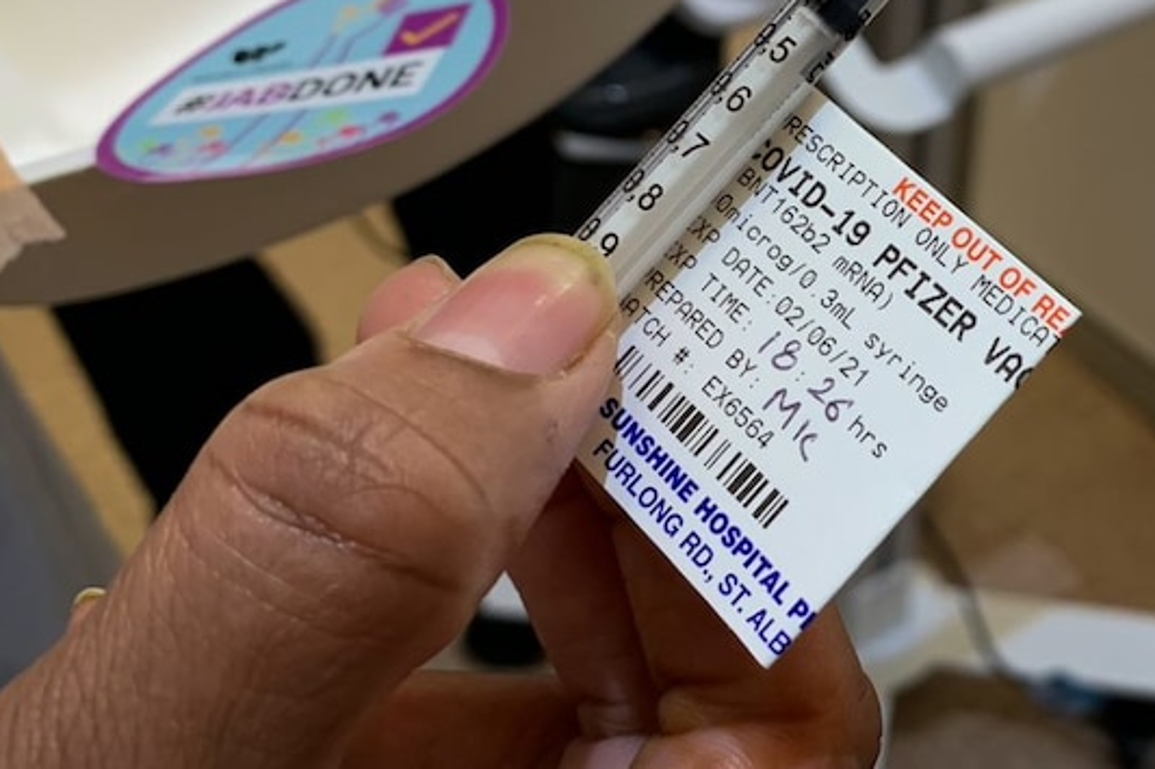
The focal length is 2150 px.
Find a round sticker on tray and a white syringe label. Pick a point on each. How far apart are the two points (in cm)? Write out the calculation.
Round sticker on tray: at (315, 79), depth ≈ 23.9 cm
White syringe label: at (809, 371), depth ≈ 17.9 cm
Offset across the image ≈ 5.9 cm
Depth offset = 23.9 - 17.9 = 6.0 cm
Distance = sqrt(offset across the image^2 + depth offset^2) = sqrt(5.9^2 + 6.0^2) = 8.4 cm
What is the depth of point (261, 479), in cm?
16.8
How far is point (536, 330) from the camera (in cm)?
17.6
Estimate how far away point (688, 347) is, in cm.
18.3
